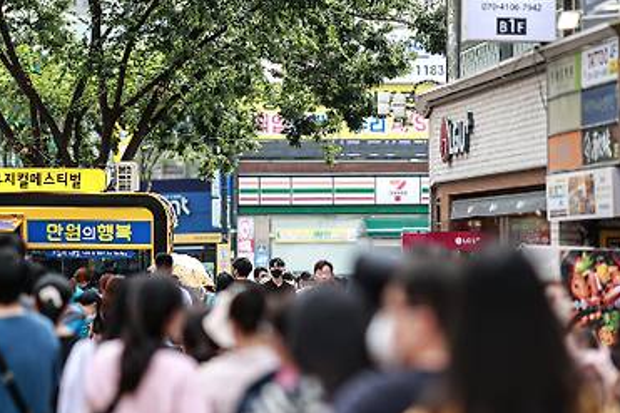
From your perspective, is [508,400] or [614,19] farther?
[614,19]

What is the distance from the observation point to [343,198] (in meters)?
70.3

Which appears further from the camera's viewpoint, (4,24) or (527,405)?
(4,24)

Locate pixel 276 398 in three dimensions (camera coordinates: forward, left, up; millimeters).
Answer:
(5801, 105, -601)

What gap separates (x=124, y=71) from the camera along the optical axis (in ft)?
97.8

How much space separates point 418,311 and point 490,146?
20717 millimetres

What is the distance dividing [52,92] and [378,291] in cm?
3143

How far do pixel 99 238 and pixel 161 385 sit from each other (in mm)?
15259

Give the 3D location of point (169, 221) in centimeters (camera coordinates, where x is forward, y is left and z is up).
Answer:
(2200, 166, -18)

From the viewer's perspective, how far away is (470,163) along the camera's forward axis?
87.2ft

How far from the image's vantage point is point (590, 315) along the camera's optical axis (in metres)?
14.6

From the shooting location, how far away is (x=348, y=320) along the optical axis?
5.37 m

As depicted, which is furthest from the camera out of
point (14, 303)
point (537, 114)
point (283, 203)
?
point (283, 203)

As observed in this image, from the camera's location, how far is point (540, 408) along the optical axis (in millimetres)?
4120

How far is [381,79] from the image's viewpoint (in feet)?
102

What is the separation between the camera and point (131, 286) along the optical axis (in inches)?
283

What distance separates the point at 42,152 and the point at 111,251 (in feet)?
36.4

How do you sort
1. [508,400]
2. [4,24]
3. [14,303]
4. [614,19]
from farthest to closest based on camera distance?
[4,24]
[614,19]
[14,303]
[508,400]

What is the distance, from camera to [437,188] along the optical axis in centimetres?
2904

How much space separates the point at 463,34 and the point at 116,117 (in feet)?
36.1

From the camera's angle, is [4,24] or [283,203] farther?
[283,203]

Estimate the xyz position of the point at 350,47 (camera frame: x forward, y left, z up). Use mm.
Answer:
(30636, -661, 2616)

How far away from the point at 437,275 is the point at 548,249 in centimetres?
1015
